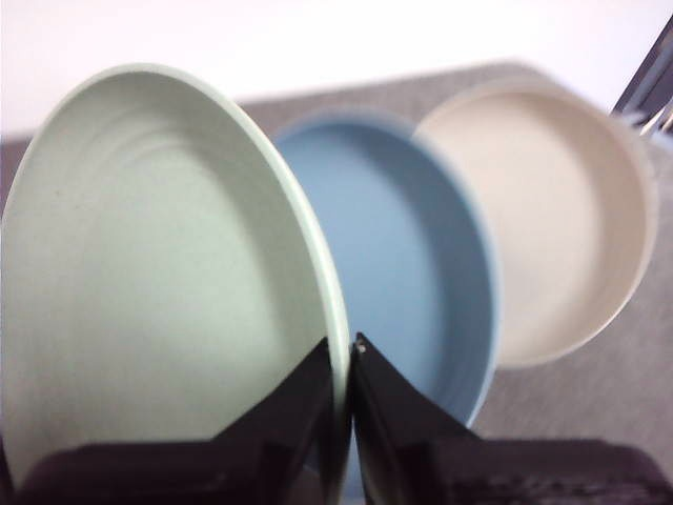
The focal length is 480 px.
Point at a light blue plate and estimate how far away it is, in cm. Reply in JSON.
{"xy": [401, 223], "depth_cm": 24.9}
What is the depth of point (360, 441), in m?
0.108
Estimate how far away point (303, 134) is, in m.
0.265
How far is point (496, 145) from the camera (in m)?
0.368
